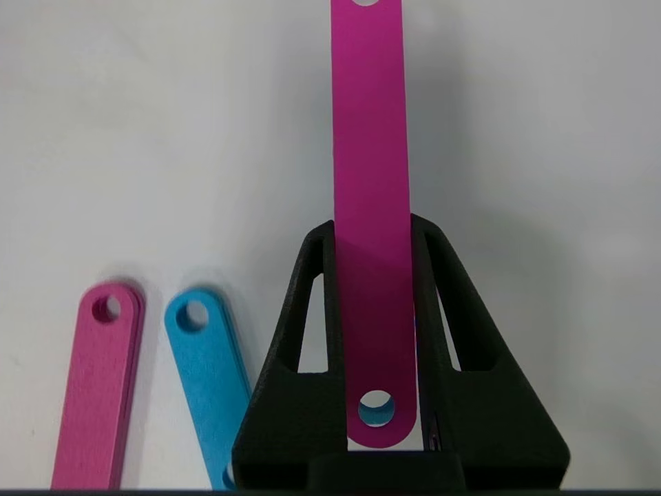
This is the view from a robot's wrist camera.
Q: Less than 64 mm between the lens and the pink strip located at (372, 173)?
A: No.
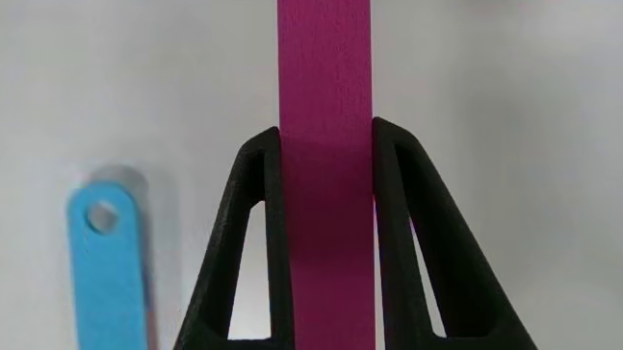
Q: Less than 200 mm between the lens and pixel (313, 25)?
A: Yes.
